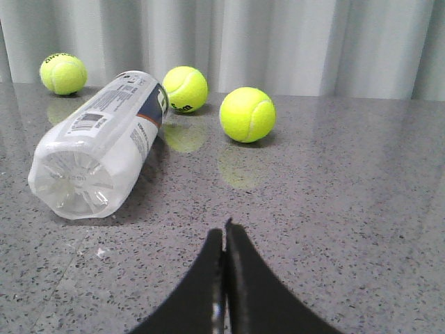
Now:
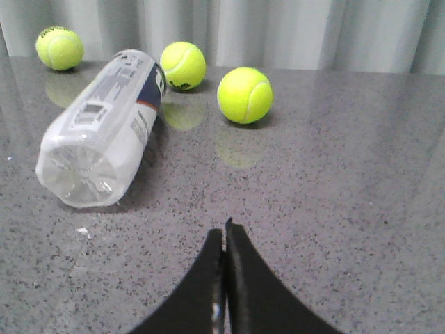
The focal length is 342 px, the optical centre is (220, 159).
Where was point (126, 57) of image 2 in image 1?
[128, 76]
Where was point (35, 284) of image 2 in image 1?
[16, 297]
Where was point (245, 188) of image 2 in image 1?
[249, 203]
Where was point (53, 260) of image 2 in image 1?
[39, 273]
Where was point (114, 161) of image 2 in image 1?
[111, 168]
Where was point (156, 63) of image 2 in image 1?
[158, 83]
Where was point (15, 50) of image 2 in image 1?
[19, 77]
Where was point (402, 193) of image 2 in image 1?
[416, 209]
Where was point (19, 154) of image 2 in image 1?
[13, 169]
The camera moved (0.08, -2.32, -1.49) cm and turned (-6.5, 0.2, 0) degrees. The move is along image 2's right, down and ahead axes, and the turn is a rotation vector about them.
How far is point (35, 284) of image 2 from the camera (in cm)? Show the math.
Same point in image 1: (16, 297)
Lens distortion: small
Without the rotation = (16, 297) rotated by (6.5, -0.2, 0) degrees = (22, 254)
Parallax in y = 254 - 284 = -30 px
Pixels from centre = 254 - 159 = 95 px
Depth = (focal length · move down - pixels from centre · move ahead) / parallax = (342 · (-2.32) - 95 · (-1.49)) / (-30) = (-793.44 - (-141.55)) / (-30) = -651.89 / (-30) = 21.7 cm
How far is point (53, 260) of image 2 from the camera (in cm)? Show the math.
Same point in image 1: (39, 273)
Lens distortion: small
Without the rotation = (39, 273) rotated by (6.5, -0.2, 0) degrees = (43, 231)
Parallax in y = 231 - 260 = -29 px
Pixels from centre = 231 - 159 = 72 px
Depth = (focal length · move down - pixels from centre · move ahead) / parallax = (342 · (-2.32) - 72 · (-1.49)) / (-29) = (-793.44 - (-107.28)) / (-29) = -686.16 / (-29) = 23.7 cm
